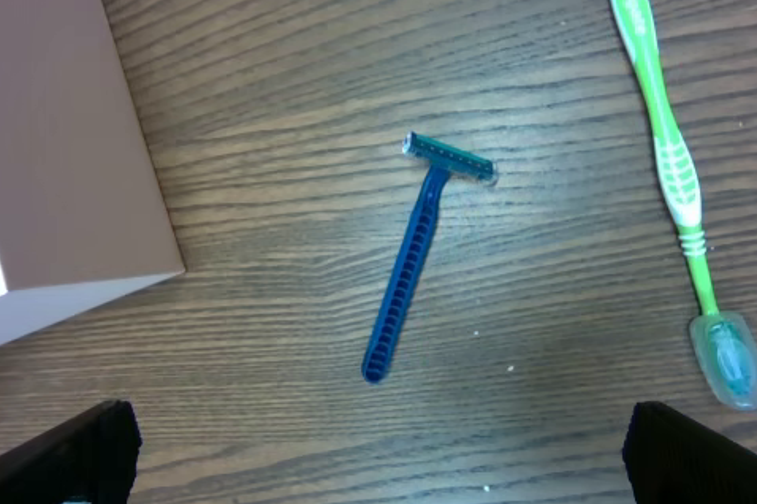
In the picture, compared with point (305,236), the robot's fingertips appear lower.
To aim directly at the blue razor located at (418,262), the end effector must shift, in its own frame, down.
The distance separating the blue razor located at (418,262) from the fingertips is 150 millimetres.
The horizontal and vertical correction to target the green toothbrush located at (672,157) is 118 millimetres right and 18 millimetres up.
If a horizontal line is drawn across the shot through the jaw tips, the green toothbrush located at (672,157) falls above it.
